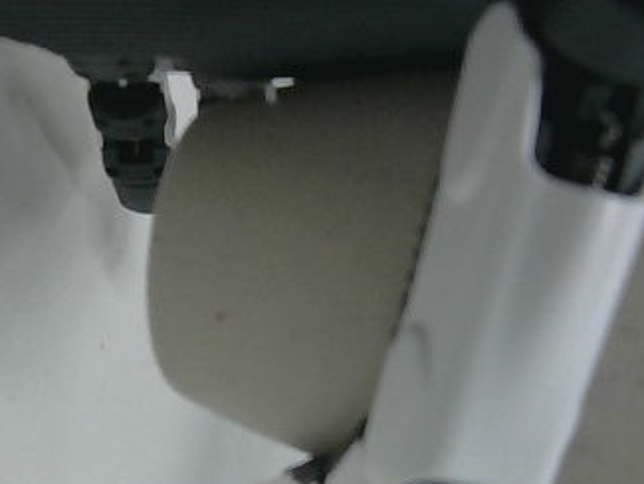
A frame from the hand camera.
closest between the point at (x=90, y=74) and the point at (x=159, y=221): point at (x=159, y=221)
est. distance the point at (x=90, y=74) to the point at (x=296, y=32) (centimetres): 8
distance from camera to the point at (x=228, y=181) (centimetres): 11
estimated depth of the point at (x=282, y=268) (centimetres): 10
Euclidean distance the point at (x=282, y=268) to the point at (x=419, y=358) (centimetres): 3
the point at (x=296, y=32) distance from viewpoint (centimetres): 9
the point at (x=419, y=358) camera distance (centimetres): 8
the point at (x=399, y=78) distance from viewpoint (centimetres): 11
